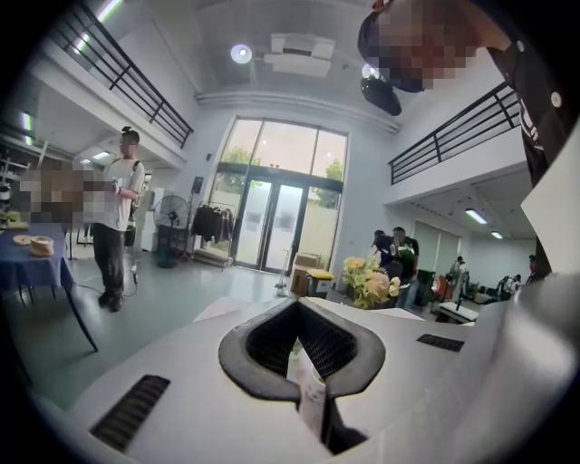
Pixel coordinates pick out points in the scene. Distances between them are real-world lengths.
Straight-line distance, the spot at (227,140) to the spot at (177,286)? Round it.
12 feet

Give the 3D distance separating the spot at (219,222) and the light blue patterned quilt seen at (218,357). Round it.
Can't see any light blue patterned quilt

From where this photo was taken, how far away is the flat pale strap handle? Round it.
No flat pale strap handle visible

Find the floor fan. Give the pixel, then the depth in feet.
(168,223), 8 feet

